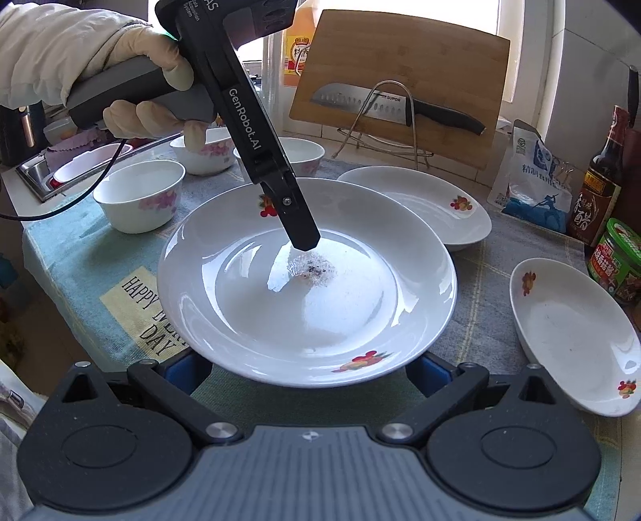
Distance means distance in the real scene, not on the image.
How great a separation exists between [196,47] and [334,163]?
0.356 metres

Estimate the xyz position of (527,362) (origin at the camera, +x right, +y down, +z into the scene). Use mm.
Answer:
(174, 72, 184)

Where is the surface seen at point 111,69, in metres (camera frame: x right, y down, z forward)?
(-0.144, -0.148, 0.141)

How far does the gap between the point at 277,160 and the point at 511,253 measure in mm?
307

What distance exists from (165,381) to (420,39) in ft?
1.861

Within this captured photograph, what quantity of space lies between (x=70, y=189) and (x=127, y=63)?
1.386 ft

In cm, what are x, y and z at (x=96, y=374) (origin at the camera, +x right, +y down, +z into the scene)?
(-6.4, 3.0, 6.8)

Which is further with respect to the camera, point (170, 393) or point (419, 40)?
point (419, 40)

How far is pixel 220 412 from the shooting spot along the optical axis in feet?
0.514

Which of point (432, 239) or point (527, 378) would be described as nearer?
point (527, 378)

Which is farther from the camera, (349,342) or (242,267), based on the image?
(242,267)

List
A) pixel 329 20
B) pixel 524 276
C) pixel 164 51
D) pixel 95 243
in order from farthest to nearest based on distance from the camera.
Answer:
pixel 329 20, pixel 95 243, pixel 524 276, pixel 164 51

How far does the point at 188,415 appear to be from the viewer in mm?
60

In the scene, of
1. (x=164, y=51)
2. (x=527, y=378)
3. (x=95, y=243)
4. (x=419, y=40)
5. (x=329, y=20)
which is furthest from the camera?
(x=329, y=20)

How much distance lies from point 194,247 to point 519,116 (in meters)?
0.645

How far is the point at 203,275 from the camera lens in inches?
6.45

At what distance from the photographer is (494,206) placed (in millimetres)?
405

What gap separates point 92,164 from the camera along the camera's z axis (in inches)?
23.53

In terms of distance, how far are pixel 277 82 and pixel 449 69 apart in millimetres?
339

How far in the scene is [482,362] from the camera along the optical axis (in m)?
0.188

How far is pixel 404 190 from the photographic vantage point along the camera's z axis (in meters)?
0.371

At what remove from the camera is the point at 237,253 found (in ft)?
0.626

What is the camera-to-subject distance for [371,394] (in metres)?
0.171
